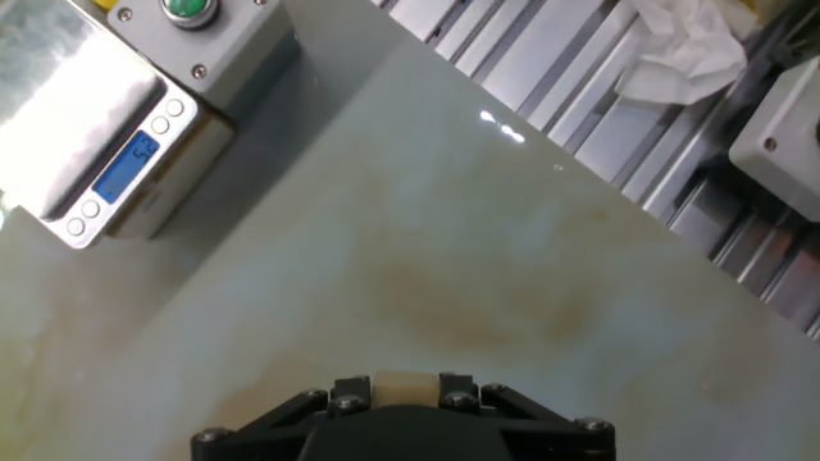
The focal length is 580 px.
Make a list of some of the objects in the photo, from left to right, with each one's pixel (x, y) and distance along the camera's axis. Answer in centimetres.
1. silver digital scale: [95, 141], 31.0 cm
2. slotted aluminum plate: [557, 64], 39.2 cm
3. white crumpled tissue: [691, 53], 37.5 cm
4. white plastic box: [779, 147], 32.0 cm

